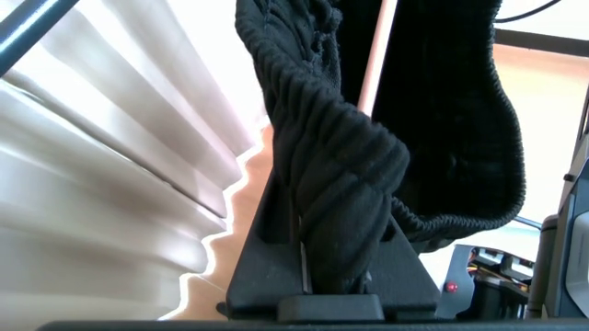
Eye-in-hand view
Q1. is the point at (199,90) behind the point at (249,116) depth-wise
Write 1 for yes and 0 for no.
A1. 0

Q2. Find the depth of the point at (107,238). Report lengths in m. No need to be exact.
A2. 0.83 m or so.

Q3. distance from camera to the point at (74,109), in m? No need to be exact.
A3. Looks like 0.66 m.

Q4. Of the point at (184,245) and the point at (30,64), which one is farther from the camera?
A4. My answer is the point at (184,245).

